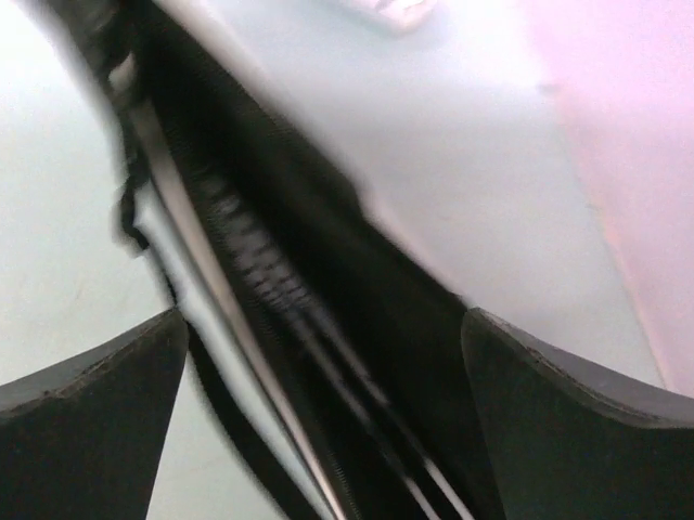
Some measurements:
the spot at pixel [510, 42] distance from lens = 66.1 centimeters
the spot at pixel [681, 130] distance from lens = 53.8 centimeters
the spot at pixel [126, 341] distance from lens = 10.9 centimeters
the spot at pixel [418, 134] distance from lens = 51.1 centimeters
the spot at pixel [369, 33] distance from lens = 51.1 centimeters
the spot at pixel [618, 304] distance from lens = 58.1 centimeters
